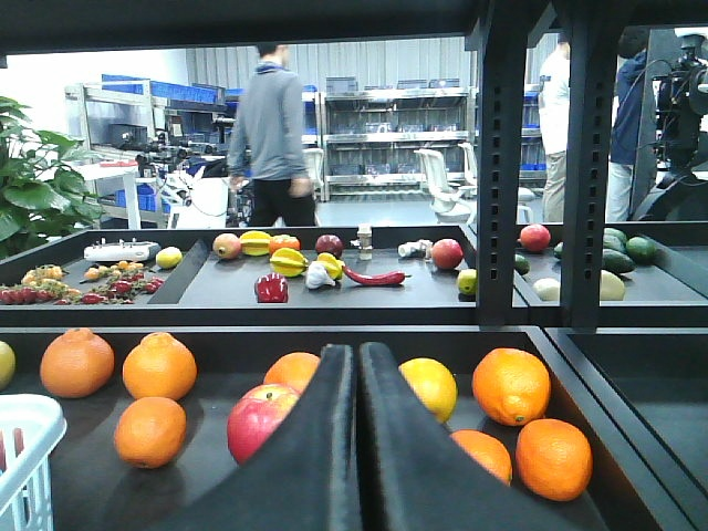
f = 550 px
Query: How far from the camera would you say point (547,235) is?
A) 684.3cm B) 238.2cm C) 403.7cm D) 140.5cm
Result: D
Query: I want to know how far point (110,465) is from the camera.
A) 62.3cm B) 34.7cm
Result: A
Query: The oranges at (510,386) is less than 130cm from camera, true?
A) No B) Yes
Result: B
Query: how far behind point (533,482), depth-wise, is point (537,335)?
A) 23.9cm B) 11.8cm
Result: A
